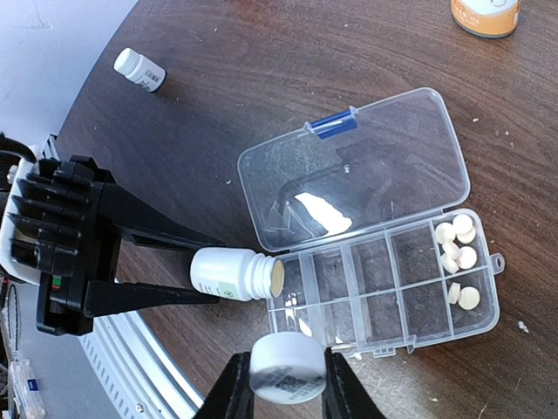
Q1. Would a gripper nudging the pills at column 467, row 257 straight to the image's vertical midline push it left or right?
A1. left

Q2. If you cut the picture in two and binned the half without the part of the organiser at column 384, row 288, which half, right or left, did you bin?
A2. left

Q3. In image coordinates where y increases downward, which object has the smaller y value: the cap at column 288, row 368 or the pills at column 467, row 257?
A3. the pills

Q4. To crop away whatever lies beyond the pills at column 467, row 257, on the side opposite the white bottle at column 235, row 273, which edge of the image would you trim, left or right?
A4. right

